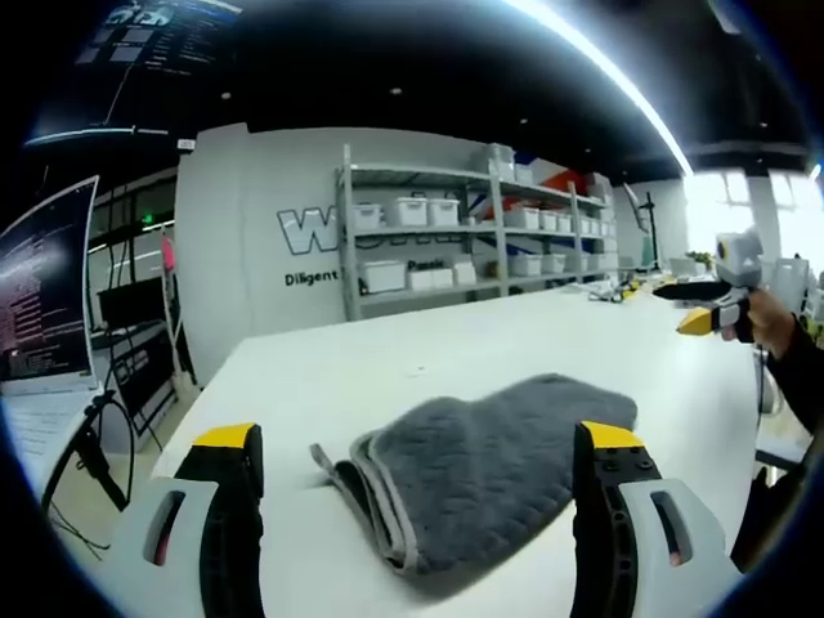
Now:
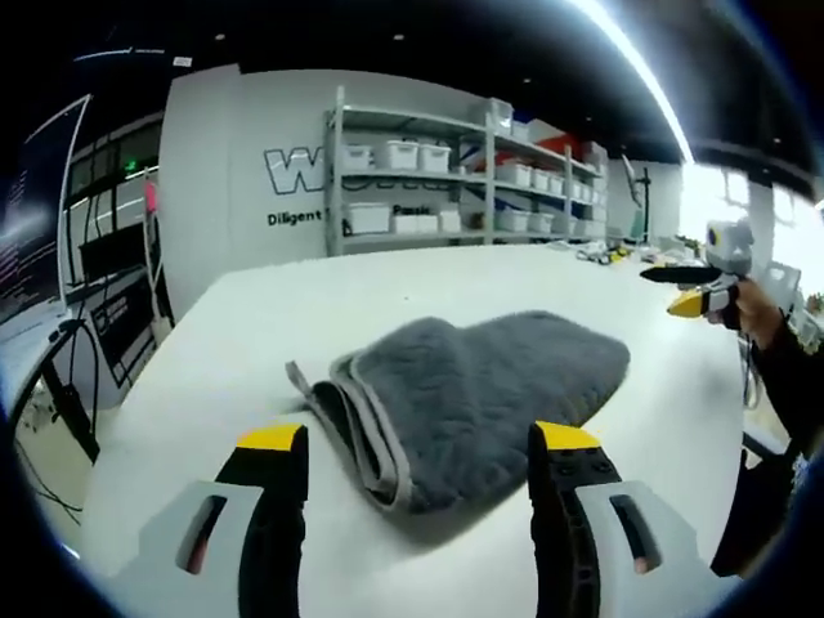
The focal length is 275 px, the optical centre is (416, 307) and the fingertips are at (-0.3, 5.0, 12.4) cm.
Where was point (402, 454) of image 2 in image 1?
[410, 529]
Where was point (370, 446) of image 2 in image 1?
[384, 521]
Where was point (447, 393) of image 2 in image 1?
[453, 473]
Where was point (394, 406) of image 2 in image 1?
[406, 485]
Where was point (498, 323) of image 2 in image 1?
[506, 394]
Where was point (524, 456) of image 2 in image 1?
[522, 523]
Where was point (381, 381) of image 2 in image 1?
[396, 462]
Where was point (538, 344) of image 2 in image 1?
[545, 411]
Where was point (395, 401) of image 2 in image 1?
[407, 480]
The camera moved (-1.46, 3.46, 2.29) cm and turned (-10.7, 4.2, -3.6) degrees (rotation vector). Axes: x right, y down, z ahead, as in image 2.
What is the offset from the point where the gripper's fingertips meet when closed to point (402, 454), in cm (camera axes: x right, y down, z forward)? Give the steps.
Same point in image 1: (410, 529)
Lens distortion: too large to triangulate
Depth by eye ≈ 13.1 cm
Right of the camera ≈ -0.8 cm
Down from the camera ≈ 7.8 cm
Offset = (right, down, depth) − fingertips = (-0.8, 7.8, 13.1) − (-0.3, 5.0, 12.4) = (-0.5, 2.8, 0.7) cm
Would closing now pinch that exact spot? no
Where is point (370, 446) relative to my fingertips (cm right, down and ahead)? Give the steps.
Same point in image 1: (384, 521)
Lens distortion: too large to triangulate
Depth by eye ≈ 15.4 cm
Right of the camera ≈ -2.9 cm
Down from the camera ≈ 8.6 cm
Offset = (right, down, depth) − fingertips = (-2.9, 8.6, 15.4) − (-0.3, 5.0, 12.4) = (-2.6, 3.6, 3.0) cm
Would closing now pinch that exact spot? no
